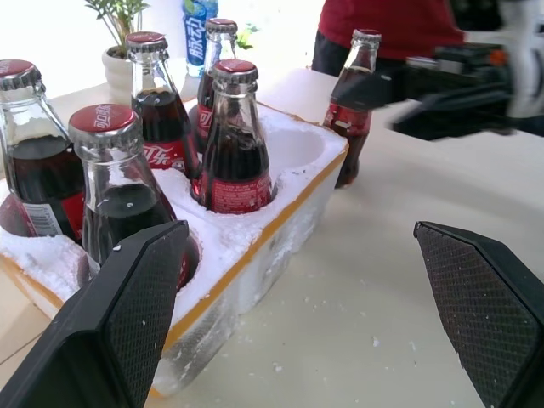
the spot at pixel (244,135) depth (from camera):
0.216 metres
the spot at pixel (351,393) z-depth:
0.231 metres
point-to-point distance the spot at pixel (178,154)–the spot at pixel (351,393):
0.218 metres
